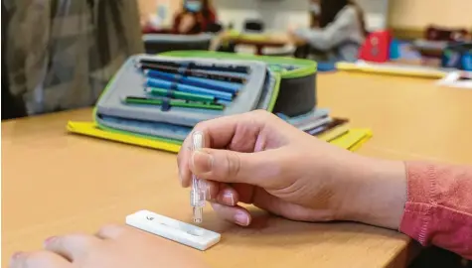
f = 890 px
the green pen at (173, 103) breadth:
0.8 cm
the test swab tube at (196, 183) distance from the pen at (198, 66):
25.4 cm
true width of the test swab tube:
1.0 cm
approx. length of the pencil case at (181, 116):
19.9 cm
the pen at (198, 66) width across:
0.7 cm
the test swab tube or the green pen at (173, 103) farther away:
The green pen
